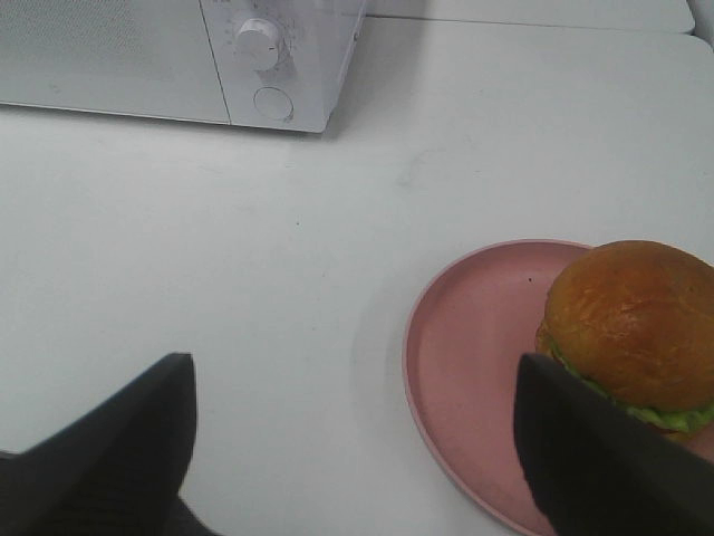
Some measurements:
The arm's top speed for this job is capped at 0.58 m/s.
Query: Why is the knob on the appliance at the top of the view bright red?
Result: The knob isn't red; it is white or light grey, like the panel around it.
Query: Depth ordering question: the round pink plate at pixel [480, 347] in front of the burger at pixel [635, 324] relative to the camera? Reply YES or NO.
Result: NO
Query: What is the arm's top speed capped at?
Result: 0.58 m/s
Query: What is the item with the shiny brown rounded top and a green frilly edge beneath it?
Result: It is a burger, possibly a toy one, with lettuce showing under the bun.
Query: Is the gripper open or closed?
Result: It is open.
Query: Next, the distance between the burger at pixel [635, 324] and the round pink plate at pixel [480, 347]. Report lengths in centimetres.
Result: ~12.1 centimetres
